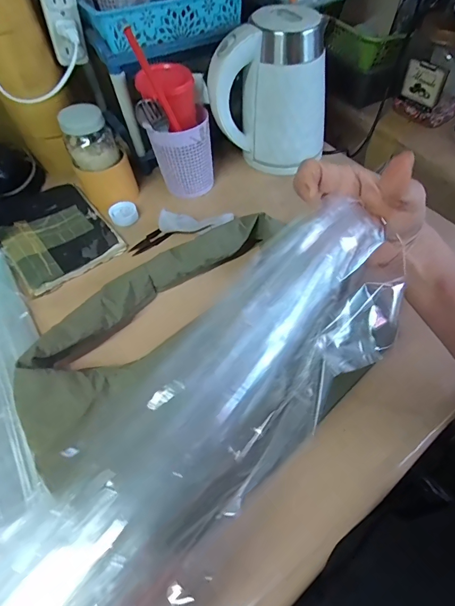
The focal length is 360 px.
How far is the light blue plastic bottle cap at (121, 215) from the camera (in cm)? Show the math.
Edges: (108, 214), (139, 214)
Real size ≈ 5.0 cm
Size in pixels = 139 - 108 = 31 px
Depth = focal length · real size / size in pixels = 360 · 5.0 / 31 = 58.1 cm
